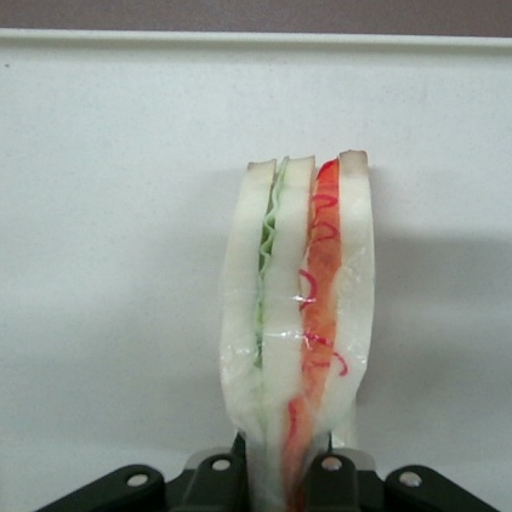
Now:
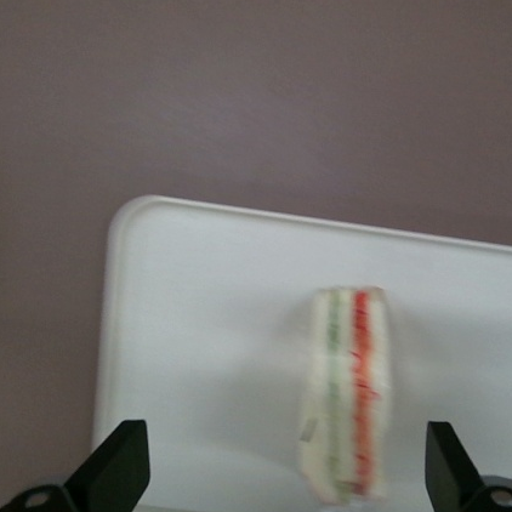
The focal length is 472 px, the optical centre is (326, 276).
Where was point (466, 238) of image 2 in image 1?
[490, 43]
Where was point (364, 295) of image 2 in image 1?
[331, 166]
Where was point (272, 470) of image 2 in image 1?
hidden
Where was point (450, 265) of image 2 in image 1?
[467, 94]
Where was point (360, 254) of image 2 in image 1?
[313, 95]
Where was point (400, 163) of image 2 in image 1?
out of view
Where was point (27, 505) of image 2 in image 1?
on the gripper
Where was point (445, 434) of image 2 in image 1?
on the gripper
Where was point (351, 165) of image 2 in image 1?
out of view
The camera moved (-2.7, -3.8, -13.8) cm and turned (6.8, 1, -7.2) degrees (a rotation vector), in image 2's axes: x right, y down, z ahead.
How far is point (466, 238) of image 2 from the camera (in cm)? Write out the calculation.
In image 1: (490, 43)
Lens distortion: small
Without the rotation = (490, 43) rotated by (-6.8, -1, 7.2) degrees = (496, 130)
Shift in y = 130 - 238 = -108 px
Pixels from centre = 130 - 276 = -146 px
Depth = (focal length * move down - pixels from centre * move ahead) / shift = (472 * (-3.8) - (-146) * (-13.8)) / (-108) = (-1793.6 - 2014.8) / (-108) = -3808.4 / (-108) = 35.3 cm
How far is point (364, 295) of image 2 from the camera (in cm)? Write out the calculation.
In image 1: (331, 166)
Lens distortion: small
Without the rotation = (331, 166) rotated by (-6.8, -1, 7.2) degrees = (333, 225)
Shift in y = 225 - 295 = -70 px
Pixels from centre = 225 - 276 = -51 px
Depth = (focal length * move down - pixels from centre * move ahead) / shift = (472 * (-3.8) - (-51) * (-13.8)) / (-70) = (-1793.6 - 703.8) / (-70) = -2497.4 / (-70) = 35.7 cm
